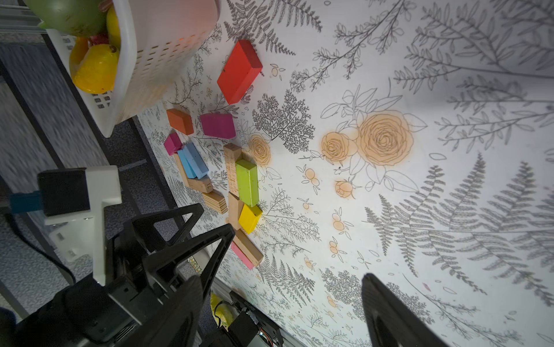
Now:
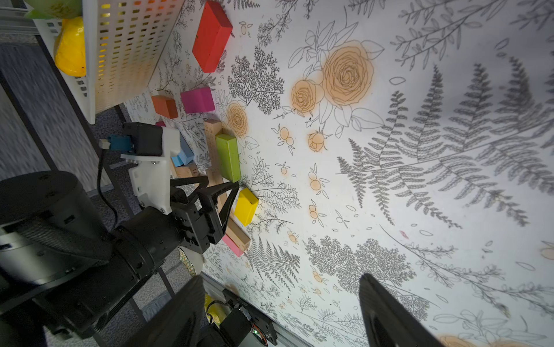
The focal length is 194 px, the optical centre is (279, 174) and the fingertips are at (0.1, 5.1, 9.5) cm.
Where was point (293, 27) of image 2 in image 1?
[330, 83]
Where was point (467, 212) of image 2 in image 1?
[494, 283]
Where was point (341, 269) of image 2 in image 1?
[357, 301]
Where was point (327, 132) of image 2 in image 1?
[356, 183]
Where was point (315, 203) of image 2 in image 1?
[336, 241]
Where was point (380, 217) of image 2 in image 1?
[404, 268]
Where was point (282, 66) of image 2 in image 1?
[314, 115]
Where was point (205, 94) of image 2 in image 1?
[227, 121]
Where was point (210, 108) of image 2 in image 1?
[231, 134]
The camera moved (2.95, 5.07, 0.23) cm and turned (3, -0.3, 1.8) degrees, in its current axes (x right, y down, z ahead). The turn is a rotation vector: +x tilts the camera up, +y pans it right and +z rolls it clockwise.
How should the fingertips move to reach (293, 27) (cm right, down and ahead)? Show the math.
Match in image 1: (330, 83)
Lens distortion: small
Corrected for the turn = (330, 83) rotated by (-3, 0.3, -1.8) degrees = (327, 93)
Shift in y = 93 - 27 = 66 px
Pixels from centre = 93 - 174 = -81 px
Depth = (focal length * move down - pixels from centre * move ahead) / shift = (194 * 5.07 - (-81) * 0.23) / 66 = (983.58 - (-18.63)) / 66 = 1002.21 / 66 = 15.2 cm
Right of the camera ≈ 1.1 cm
Down from the camera ≈ -10.8 cm
From the fingertips = (right, down, depth) - fingertips = (1.1, -10.8, 15.2) - (0.1, 5.1, 9.5) = (1.0, -15.9, 5.7) cm
Between the fingers? no
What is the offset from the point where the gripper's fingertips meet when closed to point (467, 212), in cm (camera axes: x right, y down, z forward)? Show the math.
Match in image 1: (494, 283)
Lens distortion: small
Corrected for the turn = (494, 283) rotated by (-3, 0.3, -1.8) degrees = (507, 290)
Shift in y = 290 - 212 = 78 px
Pixels from centre = 290 - 174 = 116 px
Depth = (focal length * move down - pixels from centre * move ahead) / shift = (194 * 5.07 - 116 * 0.23) / 78 = (983.58 - 26.68) / 78 = 956.9 / 78 = 12.3 cm
Right of the camera ≈ 11.9 cm
Down from the camera ≈ 2.2 cm
From the fingertips = (right, down, depth) - fingertips = (11.9, 2.2, 12.3) - (0.1, 5.1, 9.5) = (11.8, -2.9, 2.8) cm
Between the fingers? no
